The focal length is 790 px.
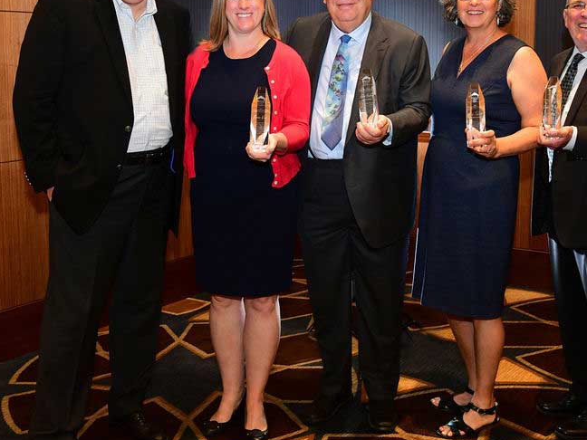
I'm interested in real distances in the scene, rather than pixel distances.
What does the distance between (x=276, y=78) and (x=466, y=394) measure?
5.06ft

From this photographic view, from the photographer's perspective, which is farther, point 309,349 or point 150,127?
point 309,349

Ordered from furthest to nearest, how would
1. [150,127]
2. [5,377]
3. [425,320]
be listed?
[425,320] > [5,377] > [150,127]

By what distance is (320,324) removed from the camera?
123 inches

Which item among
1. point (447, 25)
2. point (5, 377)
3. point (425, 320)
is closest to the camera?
point (5, 377)

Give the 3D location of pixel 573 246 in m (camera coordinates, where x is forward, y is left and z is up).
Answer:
(2.85, -1.02, -0.10)

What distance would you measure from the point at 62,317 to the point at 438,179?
1.43 m

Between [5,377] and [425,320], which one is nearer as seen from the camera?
[5,377]

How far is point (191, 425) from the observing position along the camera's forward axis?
318 cm

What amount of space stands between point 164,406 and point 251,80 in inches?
58.5

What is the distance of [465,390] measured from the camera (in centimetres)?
335

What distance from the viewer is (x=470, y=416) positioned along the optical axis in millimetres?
3089

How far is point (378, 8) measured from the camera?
642 centimetres

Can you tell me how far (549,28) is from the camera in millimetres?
5560

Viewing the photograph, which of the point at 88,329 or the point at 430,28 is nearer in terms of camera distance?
the point at 88,329

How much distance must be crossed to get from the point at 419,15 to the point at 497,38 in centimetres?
349

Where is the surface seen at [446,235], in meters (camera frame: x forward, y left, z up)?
(2.94, -0.57, -0.06)

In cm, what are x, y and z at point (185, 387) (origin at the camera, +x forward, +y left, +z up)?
(358, 49, -75)

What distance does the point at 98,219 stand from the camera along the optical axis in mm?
2707

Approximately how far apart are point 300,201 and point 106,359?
1.52 meters

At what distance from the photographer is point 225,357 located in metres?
3.06

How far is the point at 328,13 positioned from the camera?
9.67 ft

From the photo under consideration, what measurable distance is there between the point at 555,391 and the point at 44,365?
7.03ft
